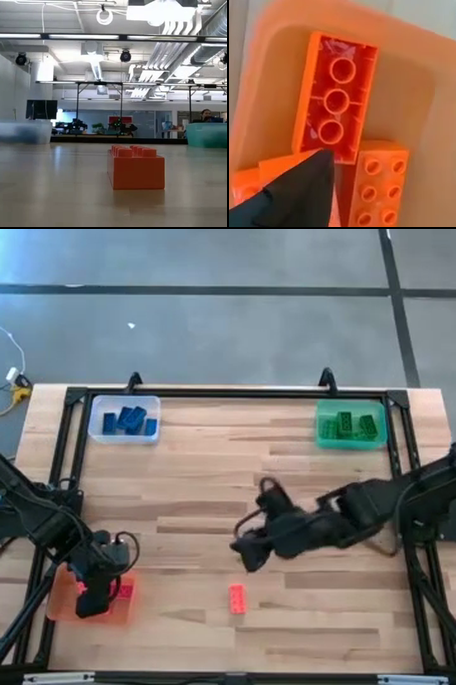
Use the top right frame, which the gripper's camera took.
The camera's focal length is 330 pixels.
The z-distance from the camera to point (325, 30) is 7 in.
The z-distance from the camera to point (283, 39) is 7 in.
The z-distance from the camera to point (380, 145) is 8 in.
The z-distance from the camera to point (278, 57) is 7 in.
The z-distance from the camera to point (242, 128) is 7 in.
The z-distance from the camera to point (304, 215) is 3 in.
